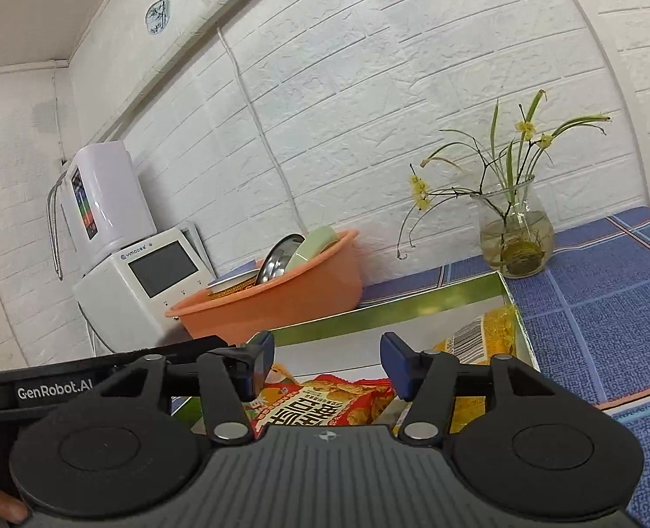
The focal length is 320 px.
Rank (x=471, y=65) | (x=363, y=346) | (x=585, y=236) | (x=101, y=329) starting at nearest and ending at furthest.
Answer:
(x=363, y=346) < (x=585, y=236) < (x=471, y=65) < (x=101, y=329)

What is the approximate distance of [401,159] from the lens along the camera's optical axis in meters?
0.518

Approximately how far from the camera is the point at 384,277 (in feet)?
1.991

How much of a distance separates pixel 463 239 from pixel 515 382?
0.484m

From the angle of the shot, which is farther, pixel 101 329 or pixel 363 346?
pixel 101 329

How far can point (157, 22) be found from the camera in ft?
2.002

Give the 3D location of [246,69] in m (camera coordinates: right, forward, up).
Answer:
(-0.165, 0.570, 0.402)

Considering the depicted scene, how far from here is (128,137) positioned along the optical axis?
0.788 metres

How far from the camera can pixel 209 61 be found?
596 millimetres

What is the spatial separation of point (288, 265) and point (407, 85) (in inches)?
13.93

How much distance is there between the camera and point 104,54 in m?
0.737

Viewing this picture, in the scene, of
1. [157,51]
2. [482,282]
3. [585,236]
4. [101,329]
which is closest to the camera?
[482,282]

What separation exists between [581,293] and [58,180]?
111.5 cm

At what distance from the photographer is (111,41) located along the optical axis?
27.74 inches

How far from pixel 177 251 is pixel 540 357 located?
2.455 feet

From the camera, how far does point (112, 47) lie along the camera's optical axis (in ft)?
2.322

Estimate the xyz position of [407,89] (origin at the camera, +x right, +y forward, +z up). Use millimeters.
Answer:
(137, 469, 289)

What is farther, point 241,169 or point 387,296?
point 241,169

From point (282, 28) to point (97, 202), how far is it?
0.559m

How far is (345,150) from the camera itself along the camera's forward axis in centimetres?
55.3

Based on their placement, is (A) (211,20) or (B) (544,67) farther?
(A) (211,20)

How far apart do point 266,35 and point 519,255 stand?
0.601 m

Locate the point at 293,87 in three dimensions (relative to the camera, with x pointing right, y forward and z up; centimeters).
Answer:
(-6.1, 54.8, 33.3)
